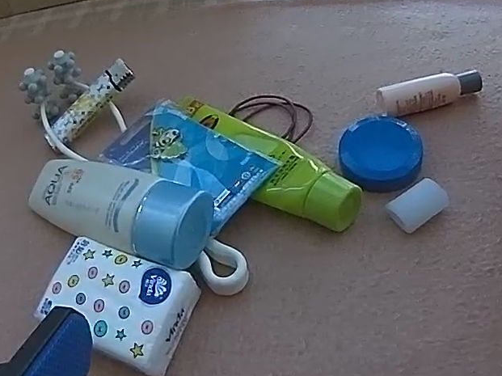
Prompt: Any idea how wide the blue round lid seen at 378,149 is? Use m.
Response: About 0.049 metres across.

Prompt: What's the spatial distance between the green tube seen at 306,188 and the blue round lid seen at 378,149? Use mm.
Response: ~54 millimetres

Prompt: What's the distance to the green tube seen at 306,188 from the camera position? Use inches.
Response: Approximately 10.4 inches.

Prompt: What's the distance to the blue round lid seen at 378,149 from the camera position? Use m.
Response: Roughly 0.289 metres from the viewpoint.

